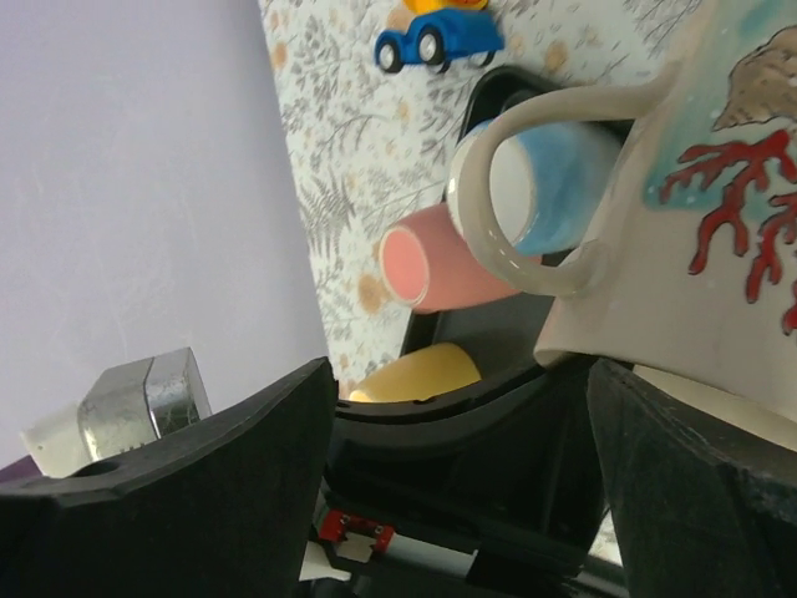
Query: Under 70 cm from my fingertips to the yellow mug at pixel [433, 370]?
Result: Yes
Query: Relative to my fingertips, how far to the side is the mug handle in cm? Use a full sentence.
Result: The lateral move that lines the hand up with the mug handle is 3.7 cm to the right.
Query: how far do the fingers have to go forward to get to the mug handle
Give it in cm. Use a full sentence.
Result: The mug handle lies ahead of the gripper tips, along the gripper axis, by 7.1 cm.
